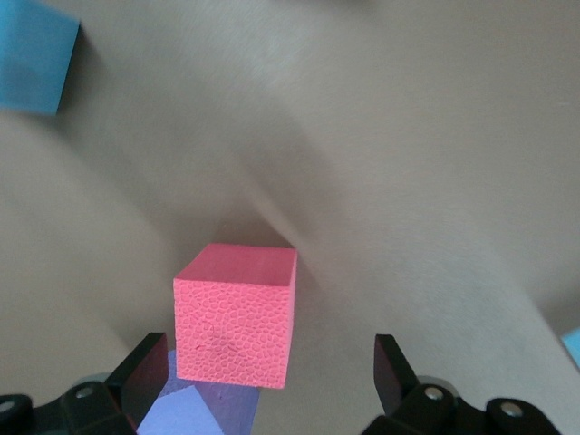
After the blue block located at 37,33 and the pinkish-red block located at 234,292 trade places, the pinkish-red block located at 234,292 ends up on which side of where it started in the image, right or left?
left

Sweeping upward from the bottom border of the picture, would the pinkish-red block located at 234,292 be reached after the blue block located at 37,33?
no

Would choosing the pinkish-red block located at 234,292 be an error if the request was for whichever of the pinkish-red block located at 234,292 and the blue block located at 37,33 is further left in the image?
yes

